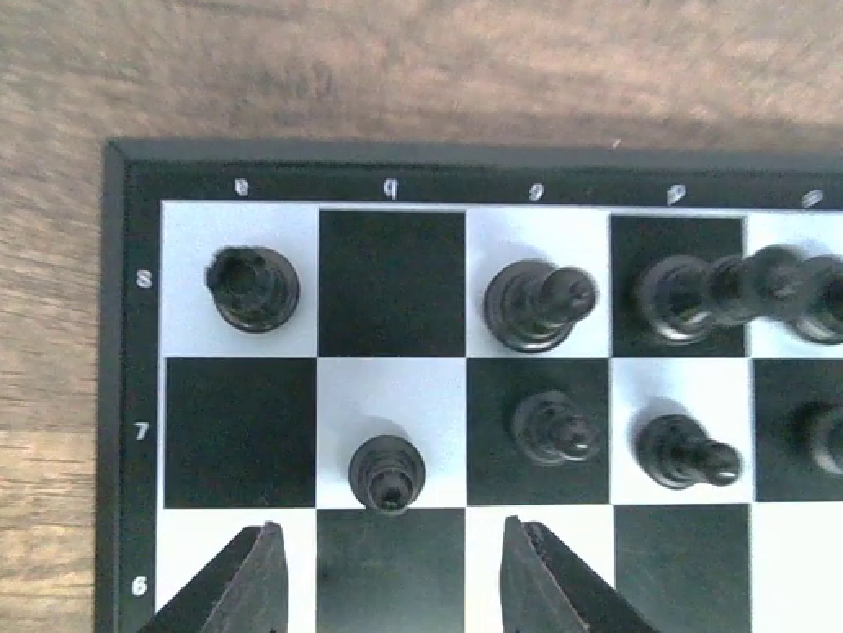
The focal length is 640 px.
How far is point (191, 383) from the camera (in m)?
0.133
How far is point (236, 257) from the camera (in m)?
0.108
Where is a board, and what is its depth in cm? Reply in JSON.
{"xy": [771, 574], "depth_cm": 13.8}
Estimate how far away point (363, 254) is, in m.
0.136
